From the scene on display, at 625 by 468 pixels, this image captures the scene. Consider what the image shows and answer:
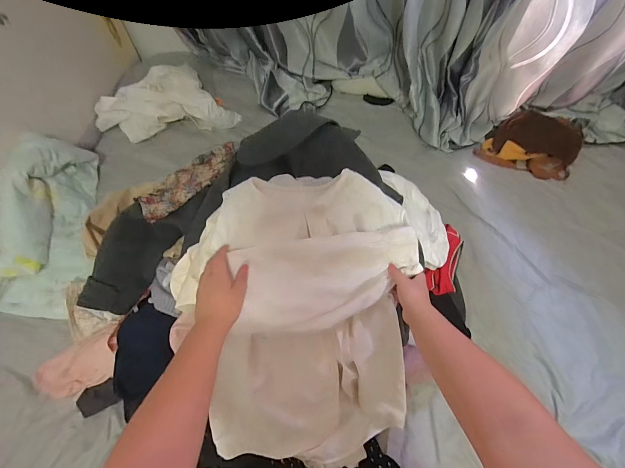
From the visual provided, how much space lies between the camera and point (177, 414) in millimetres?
315

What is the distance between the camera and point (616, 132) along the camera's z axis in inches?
42.93

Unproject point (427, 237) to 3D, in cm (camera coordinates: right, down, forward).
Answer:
(27.5, 0.9, 75.5)

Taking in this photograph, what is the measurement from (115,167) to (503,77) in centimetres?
130.4

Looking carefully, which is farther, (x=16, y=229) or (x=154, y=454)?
(x=16, y=229)

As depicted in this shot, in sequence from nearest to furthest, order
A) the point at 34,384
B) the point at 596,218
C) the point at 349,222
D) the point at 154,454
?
the point at 154,454 < the point at 349,222 < the point at 34,384 < the point at 596,218

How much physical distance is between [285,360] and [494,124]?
1.10 metres

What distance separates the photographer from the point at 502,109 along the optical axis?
3.598ft

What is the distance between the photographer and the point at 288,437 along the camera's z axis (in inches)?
24.07

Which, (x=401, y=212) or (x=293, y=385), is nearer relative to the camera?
(x=293, y=385)

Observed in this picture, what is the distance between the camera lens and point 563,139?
3.457 ft

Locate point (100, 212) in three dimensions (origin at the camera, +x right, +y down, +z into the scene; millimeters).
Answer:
(-567, -56, 845)

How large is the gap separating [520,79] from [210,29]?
101.7 cm

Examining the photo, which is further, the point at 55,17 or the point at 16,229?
the point at 55,17

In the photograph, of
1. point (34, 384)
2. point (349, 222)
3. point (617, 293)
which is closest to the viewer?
point (349, 222)

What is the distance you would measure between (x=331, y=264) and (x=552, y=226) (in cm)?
90.0

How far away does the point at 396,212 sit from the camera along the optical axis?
628 millimetres

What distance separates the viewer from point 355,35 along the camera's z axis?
1.05 metres

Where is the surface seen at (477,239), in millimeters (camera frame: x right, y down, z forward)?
(516, 17, 989)

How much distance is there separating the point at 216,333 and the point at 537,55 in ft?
3.89

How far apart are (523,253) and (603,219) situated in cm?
29.8

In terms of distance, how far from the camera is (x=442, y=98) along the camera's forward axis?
1101 millimetres

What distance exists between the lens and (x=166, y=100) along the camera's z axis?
1.08 m
